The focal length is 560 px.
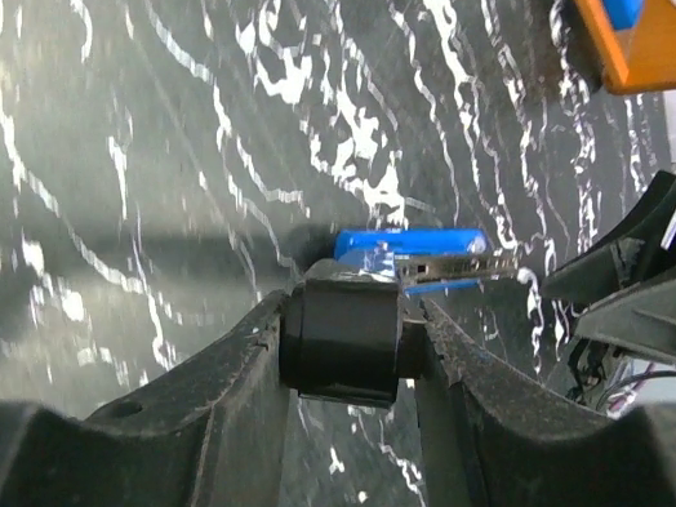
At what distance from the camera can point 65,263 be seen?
199mm

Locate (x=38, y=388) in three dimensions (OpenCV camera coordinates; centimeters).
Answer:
(-10.2, 4.6, 19.5)

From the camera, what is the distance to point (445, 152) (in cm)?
34.7

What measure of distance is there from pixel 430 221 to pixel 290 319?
23.0 centimetres

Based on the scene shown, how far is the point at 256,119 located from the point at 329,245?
0.243 ft

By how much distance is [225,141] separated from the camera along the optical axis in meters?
0.238

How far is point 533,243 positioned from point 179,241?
30.4cm

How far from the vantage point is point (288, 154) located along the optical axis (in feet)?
0.859

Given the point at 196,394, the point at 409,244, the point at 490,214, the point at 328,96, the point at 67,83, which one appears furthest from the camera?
the point at 490,214

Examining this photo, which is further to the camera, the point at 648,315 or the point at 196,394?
the point at 648,315

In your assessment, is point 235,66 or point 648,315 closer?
point 235,66

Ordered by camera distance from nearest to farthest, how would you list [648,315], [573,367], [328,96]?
[328,96] < [648,315] < [573,367]

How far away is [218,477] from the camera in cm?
7.2

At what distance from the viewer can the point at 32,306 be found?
0.192 m

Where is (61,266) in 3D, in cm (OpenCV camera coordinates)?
(-9.6, 0.4, 19.8)

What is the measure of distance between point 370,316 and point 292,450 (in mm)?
179

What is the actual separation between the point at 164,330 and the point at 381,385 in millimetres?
130

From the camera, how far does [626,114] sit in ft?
1.840

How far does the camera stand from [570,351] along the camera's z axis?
1.674 ft

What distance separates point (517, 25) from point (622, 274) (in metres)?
0.194

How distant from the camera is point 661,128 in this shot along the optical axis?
0.639 m

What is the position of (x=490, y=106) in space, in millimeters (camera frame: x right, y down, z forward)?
(106, -102, 380)

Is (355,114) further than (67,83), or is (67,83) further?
(355,114)
